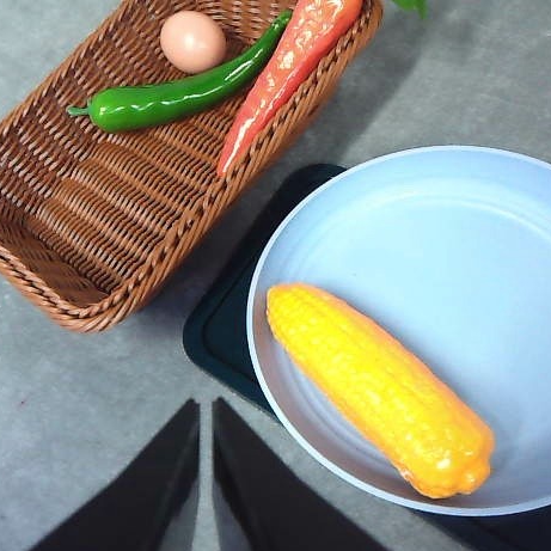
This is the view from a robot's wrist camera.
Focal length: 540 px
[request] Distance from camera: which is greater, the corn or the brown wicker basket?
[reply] the brown wicker basket
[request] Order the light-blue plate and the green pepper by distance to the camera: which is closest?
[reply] the light-blue plate
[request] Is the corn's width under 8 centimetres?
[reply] yes
